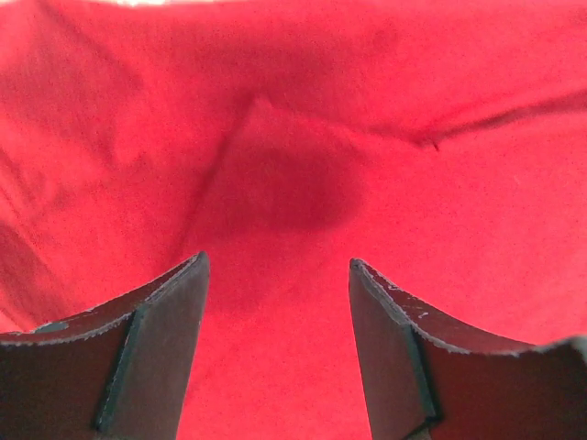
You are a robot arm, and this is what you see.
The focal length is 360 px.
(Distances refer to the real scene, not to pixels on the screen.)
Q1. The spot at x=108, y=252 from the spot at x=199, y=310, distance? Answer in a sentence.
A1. The direct distance between the spot at x=108, y=252 and the spot at x=199, y=310 works out to 64 mm.

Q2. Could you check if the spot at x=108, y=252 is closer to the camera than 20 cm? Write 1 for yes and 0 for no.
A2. 1

